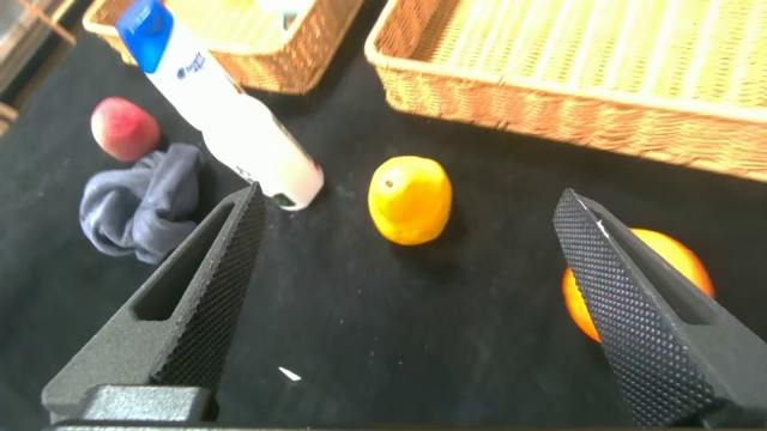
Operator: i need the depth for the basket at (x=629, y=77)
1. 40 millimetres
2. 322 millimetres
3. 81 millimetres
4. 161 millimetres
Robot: 2
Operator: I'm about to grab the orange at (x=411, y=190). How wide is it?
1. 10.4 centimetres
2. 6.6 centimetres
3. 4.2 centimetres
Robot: 2
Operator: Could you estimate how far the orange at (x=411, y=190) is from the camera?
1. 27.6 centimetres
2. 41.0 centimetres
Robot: 1
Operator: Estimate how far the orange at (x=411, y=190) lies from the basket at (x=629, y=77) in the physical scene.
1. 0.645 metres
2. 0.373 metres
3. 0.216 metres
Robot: 3
